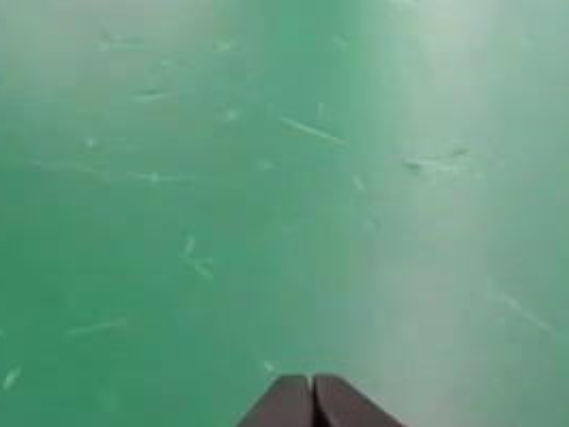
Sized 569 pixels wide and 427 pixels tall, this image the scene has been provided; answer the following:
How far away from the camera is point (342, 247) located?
5.56 inches

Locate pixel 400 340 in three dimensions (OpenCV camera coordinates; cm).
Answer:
(2.1, 2.3, 12.7)

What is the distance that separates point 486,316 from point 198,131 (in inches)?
3.06

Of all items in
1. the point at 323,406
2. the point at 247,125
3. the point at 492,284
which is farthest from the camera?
the point at 247,125

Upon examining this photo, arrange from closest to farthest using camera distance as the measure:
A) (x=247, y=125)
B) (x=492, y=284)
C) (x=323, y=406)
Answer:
(x=323, y=406)
(x=492, y=284)
(x=247, y=125)

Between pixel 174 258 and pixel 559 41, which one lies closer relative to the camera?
pixel 174 258

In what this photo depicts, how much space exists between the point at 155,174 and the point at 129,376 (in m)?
0.050

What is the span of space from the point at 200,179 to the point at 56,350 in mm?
49

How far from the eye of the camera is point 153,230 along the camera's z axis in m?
0.148

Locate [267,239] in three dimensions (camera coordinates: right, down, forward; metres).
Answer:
(-0.004, 0.006, 0.144)

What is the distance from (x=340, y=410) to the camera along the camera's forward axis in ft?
0.286

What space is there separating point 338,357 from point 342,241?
27 millimetres

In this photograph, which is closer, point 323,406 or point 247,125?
point 323,406

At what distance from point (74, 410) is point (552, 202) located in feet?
0.339

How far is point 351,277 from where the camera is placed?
0.448 feet

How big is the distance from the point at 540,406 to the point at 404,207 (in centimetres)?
4.9

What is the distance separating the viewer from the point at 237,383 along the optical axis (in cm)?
12.4

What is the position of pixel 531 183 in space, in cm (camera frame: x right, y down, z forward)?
(5.1, -0.6, 14.9)

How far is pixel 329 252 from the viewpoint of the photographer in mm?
141

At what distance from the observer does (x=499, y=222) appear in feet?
0.469

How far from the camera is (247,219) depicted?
14.7 cm

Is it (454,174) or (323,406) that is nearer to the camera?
(323,406)

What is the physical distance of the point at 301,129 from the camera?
6.42 inches
